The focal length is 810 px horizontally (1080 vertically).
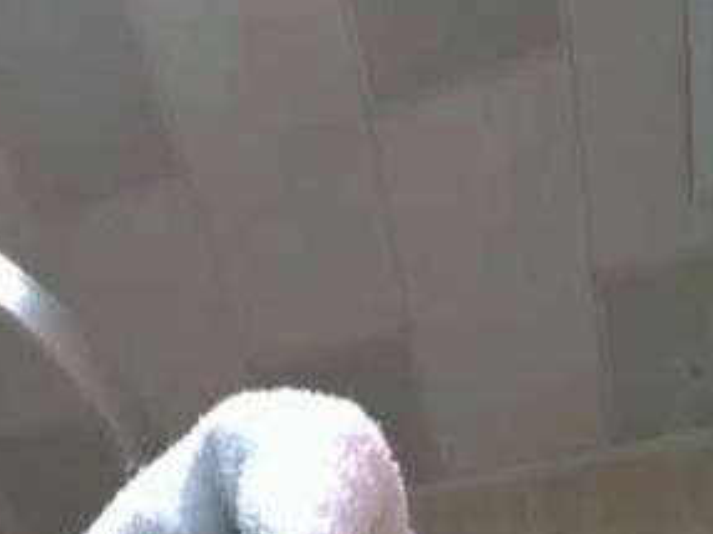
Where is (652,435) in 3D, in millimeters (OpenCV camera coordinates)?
(532, 233, 1551)

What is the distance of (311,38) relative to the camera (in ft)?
4.160

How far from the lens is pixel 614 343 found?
1.473m

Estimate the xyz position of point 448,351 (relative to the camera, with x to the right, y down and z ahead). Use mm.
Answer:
(160, 114, 1487)

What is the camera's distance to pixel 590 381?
1.505m

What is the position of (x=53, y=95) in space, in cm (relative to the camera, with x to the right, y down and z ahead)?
(-50.8, -21.7, 130.7)

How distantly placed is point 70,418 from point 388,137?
0.759 metres

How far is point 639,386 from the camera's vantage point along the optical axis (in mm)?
1506

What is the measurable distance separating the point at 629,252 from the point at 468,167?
0.291m

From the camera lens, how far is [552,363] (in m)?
1.494

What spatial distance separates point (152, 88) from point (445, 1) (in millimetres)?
473

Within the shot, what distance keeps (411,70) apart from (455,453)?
584mm

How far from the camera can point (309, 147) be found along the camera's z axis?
1338 mm

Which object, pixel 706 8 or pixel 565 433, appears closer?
pixel 706 8

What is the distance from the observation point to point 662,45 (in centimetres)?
126.8

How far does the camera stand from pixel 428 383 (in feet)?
4.978

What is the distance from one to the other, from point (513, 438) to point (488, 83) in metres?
0.534

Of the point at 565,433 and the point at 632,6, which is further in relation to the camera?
the point at 565,433

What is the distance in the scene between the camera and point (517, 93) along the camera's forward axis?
129.9cm

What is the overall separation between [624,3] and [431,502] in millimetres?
764
